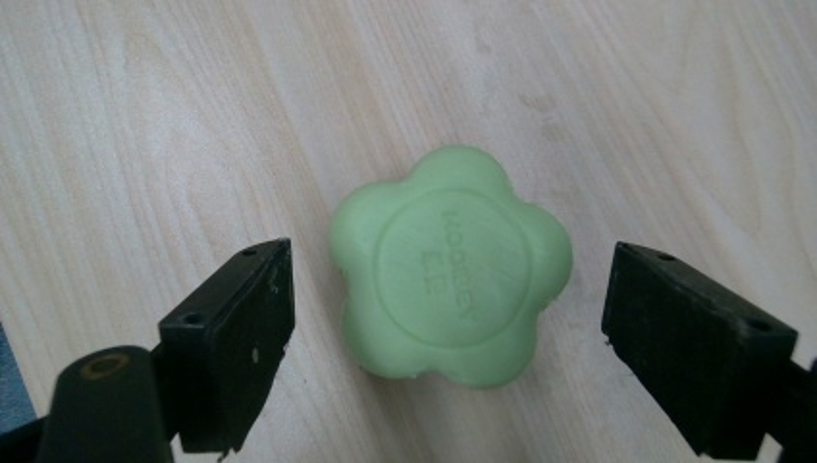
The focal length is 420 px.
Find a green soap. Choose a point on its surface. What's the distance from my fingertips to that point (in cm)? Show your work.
Where the fingertips would meet: pixel (440, 255), depth ≈ 11.2 cm
Green soap: pixel (451, 255), depth ≈ 10.2 cm
Ahead = object depth − fingertip depth = 10.2 − 11.2 = -1.0 cm
Right of the fingertips ≈ 0.2 cm
Down from the fingertips ≈ -0.1 cm
Distance = √(ahead² + right² + down²) = √((-1.0)² + 0.2² + (-0.1)²) = 1.0 cm
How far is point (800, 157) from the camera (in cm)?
14.6
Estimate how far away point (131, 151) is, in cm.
13.5
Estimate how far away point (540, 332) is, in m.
0.138
